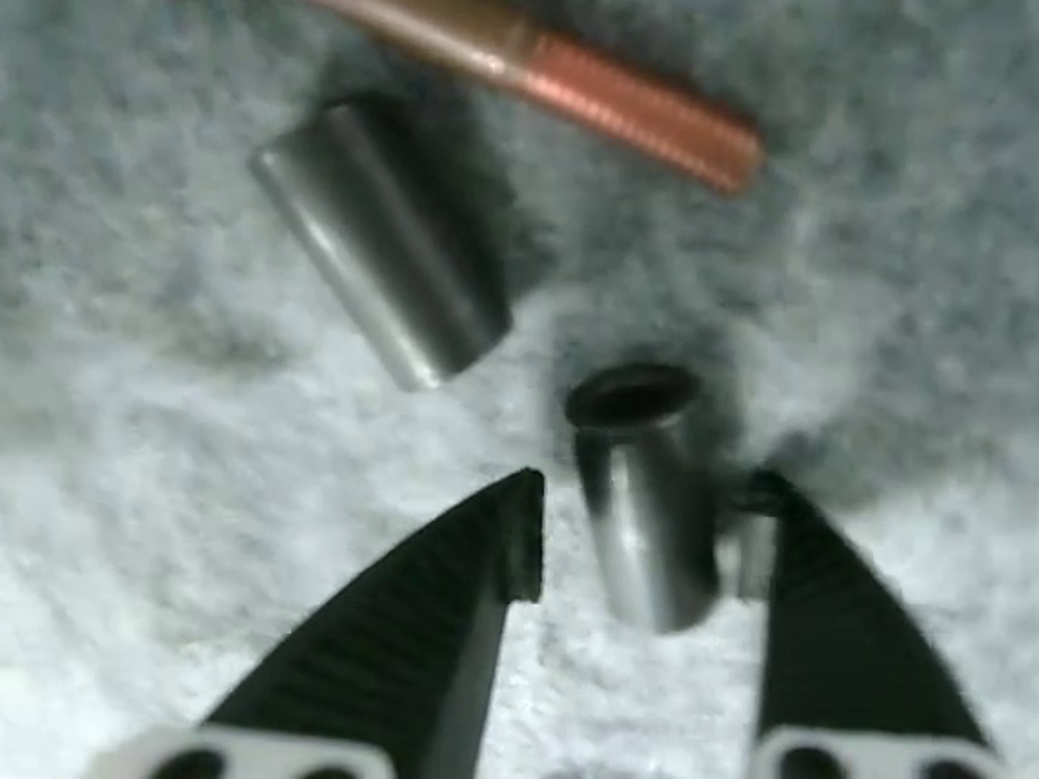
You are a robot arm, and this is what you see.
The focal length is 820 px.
I'm about to grab the sleeve located at (x=639, y=459). How wide is it? -> Edge to edge, the sleeve located at (x=639, y=459) spans 1.5 cm.
How long is the sleeve located at (x=639, y=459), as best you can tell? -> The length of the sleeve located at (x=639, y=459) is about 3.3 cm.
Estimate the distance from the camera to the sleeve located at (x=639, y=459). -> The depth of the sleeve located at (x=639, y=459) is 9.1 cm.
In three-dimensional space, how far apart are the sleeve located at (x=639, y=459) and the bolt located at (x=437, y=24)? -> The actual distance between the sleeve located at (x=639, y=459) and the bolt located at (x=437, y=24) is close to 4.9 cm.
